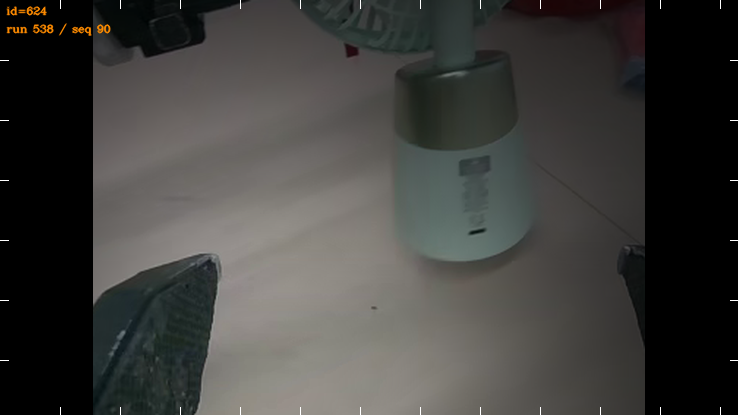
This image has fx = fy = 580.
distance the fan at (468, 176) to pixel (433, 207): 1.0 inches
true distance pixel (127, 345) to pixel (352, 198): 13.0 inches
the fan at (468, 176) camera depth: 11.2 inches
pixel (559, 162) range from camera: 15.8 inches
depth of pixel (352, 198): 15.5 inches
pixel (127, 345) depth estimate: 2.6 inches
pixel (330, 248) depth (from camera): 14.3 inches
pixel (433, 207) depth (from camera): 11.7 inches
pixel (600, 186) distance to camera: 14.8 inches
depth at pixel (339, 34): 10.6 inches
